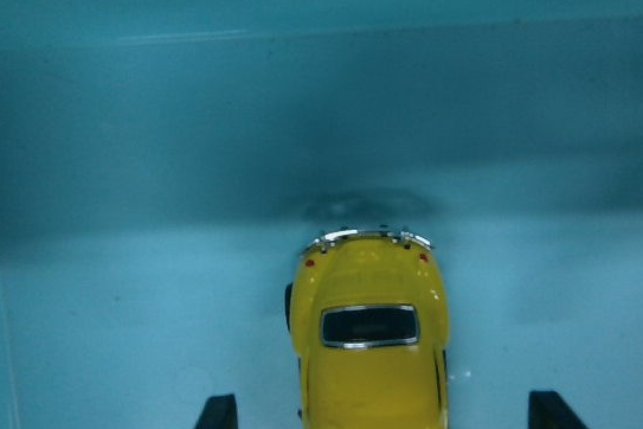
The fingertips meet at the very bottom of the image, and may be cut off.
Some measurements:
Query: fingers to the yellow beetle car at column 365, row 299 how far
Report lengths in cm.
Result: approx. 4.0 cm
